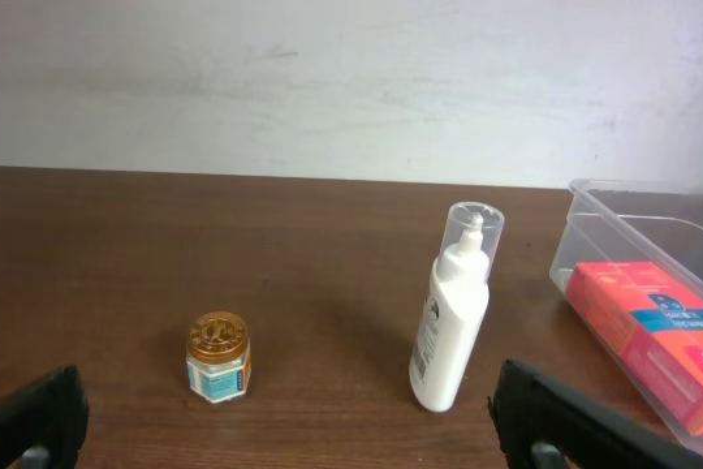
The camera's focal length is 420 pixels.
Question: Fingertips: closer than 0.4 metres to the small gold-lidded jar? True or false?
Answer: True

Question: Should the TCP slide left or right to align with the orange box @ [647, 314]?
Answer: Right

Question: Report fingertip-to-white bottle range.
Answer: 0.171 metres

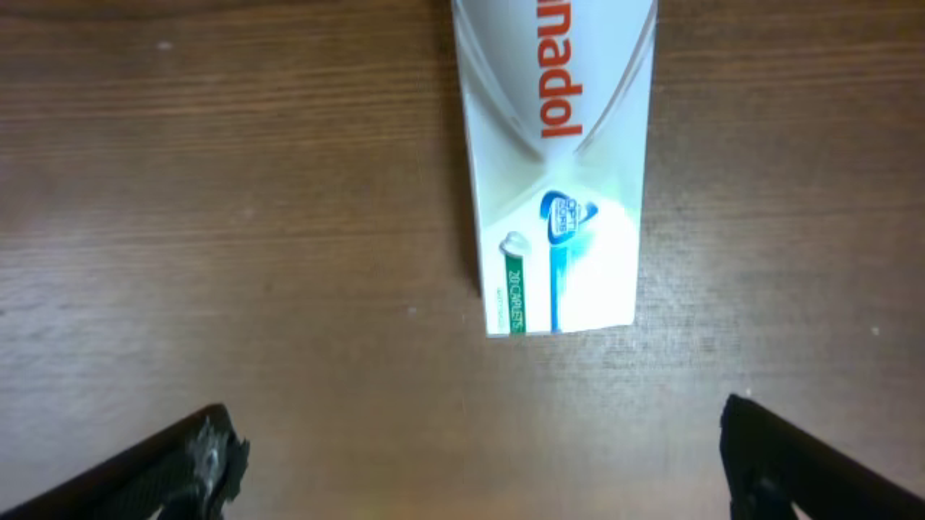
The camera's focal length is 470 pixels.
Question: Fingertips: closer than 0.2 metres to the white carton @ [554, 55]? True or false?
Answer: True

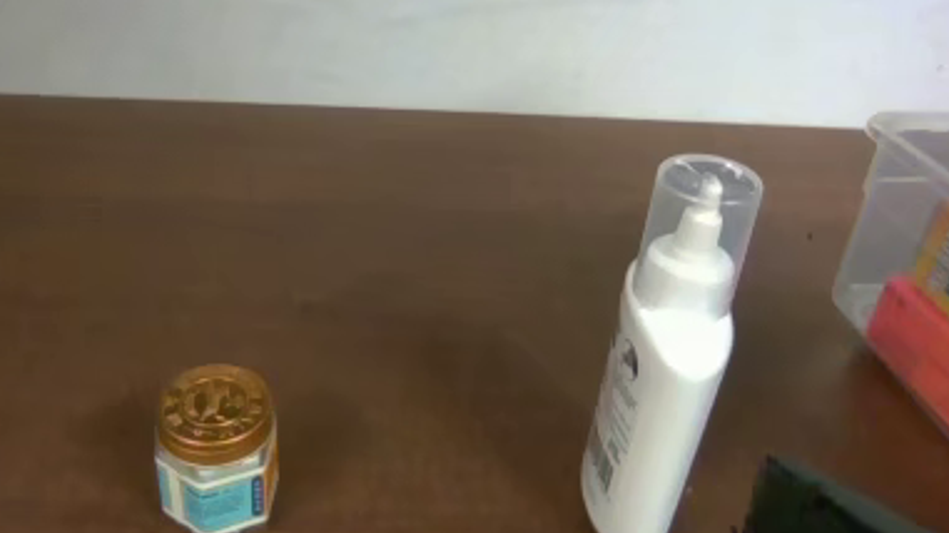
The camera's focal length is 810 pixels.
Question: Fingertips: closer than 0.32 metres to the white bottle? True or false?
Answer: True

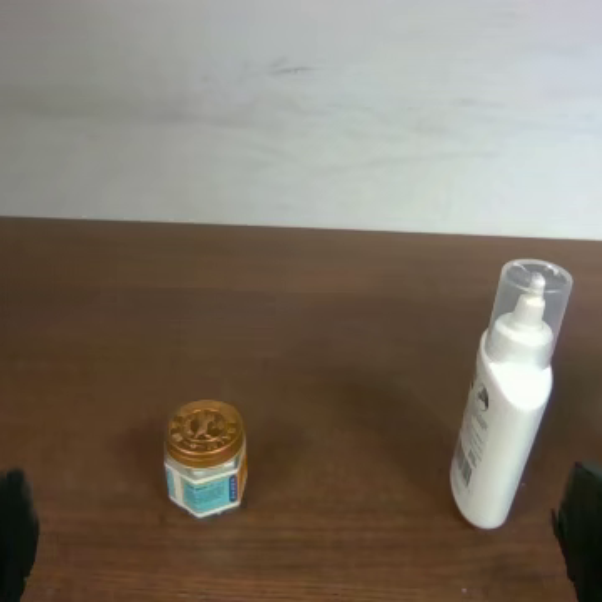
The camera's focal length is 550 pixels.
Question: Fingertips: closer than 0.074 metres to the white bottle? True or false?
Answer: False

